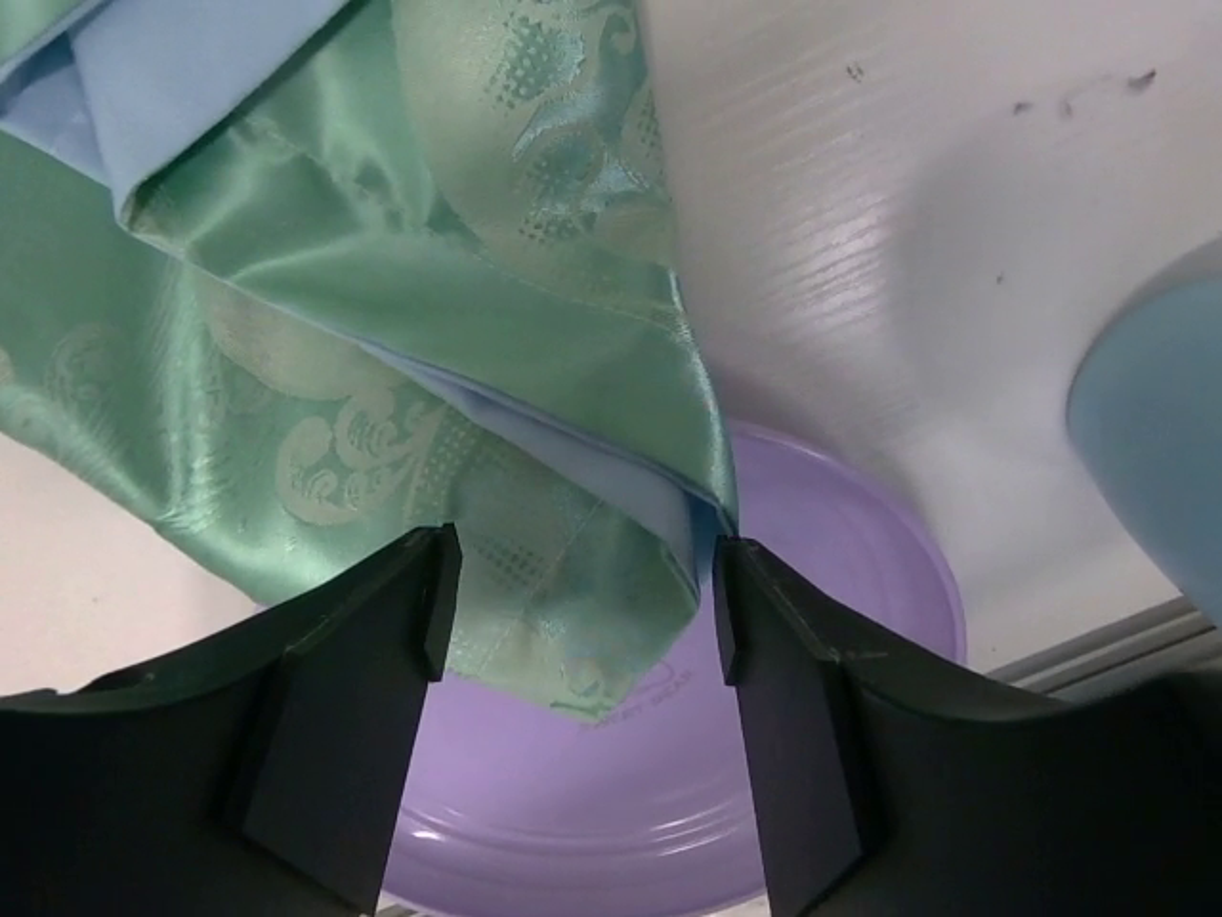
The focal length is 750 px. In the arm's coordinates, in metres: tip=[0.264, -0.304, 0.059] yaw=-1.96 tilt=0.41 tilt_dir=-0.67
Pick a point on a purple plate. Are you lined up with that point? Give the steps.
Purple plate: pixel (537, 812)
Spot straight below the gripper: (578, 537)
Gap right in the picture ≈ -0.014 m
Gap up in the picture ≈ -0.138 m
Picture right, in the arm's axes = (cos(yaw), sin(yaw)) = (cos(-1.96), sin(-1.96)) = (-0.379, -0.925)
Picture up, in the arm's axes = (-sin(yaw), cos(yaw)) = (0.925, -0.379)
Move = gap right × picture right + gap up × picture up = -0.014 × (-0.379, -0.925) + (-0.138) × (0.925, -0.379) = (-0.122, 0.065) m
Target = tip + move = (0.264, -0.304) + (-0.122, 0.065) = (0.142, -0.239) m
Length of the move = √((-0.122)² + 0.065²) = 0.138 m
Lined up (within 0.02 m)? 0.138 ≥ 0.02, so no
